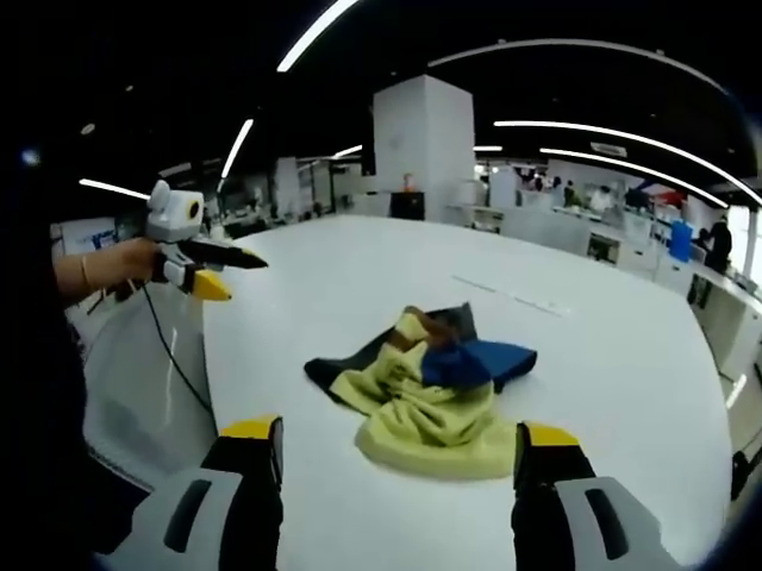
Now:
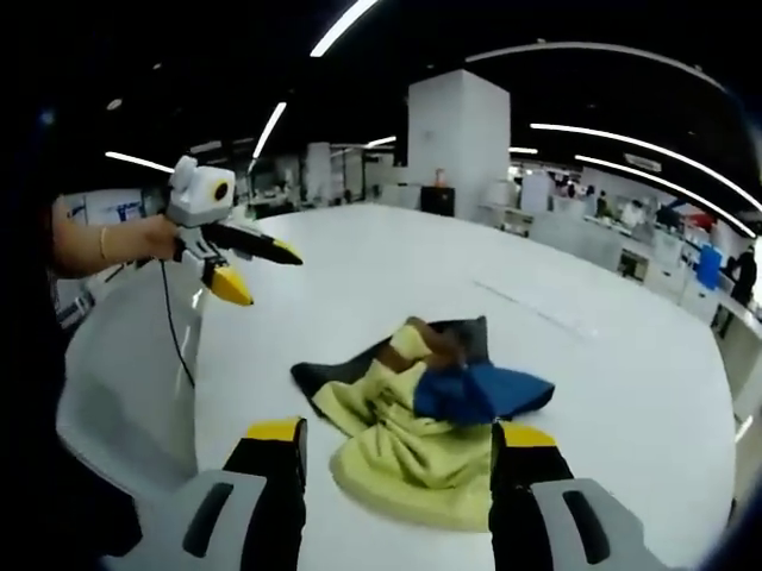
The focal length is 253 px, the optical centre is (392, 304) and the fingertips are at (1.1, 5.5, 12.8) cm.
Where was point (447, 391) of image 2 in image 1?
[448, 361]
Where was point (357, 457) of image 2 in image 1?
[382, 428]
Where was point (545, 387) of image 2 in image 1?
[528, 353]
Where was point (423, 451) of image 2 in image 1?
[437, 413]
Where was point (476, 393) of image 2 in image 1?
[472, 361]
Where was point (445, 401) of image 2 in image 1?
[448, 370]
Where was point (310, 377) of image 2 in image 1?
[324, 370]
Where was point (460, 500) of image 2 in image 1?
[476, 449]
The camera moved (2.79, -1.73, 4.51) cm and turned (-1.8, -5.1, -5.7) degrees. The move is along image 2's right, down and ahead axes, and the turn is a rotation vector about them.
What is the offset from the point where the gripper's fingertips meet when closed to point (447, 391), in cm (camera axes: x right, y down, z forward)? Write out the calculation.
In image 1: (448, 361)
Lens distortion: small
Without the rotation = (448, 361) rotated by (1.8, 5.1, 5.7) degrees = (466, 360)
Shift in y = 360 - 391 = -31 px
Pixels from centre = 360 - 304 = 56 px
Depth = (focal length * move down - pixels from centre * move ahead) / shift = (253 * (-1.73) - 56 * 4.51) / (-31) = (-437.69 - 252.56) / (-31) = -690.25 / (-31) = 22.3 cm
Right of the camera: about 5.1 cm
Down from the camera: about 8.1 cm
From the fingertips = (right, down, depth) - fingertips = (5.1, 8.1, 22.3) - (1.1, 5.5, 12.8) = (4.0, 2.6, 9.5) cm
Between the fingers? no
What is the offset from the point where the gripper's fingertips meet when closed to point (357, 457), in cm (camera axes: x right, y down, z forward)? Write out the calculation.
In image 1: (382, 428)
Lens distortion: too large to triangulate
Depth: about 18.8 cm
Right of the camera: about -3.0 cm
Down from the camera: about 13.2 cm
From the fingertips = (right, down, depth) - fingertips = (-3.0, 13.2, 18.8) - (1.1, 5.5, 12.8) = (-4.1, 7.7, 6.0) cm
Between the fingers? no
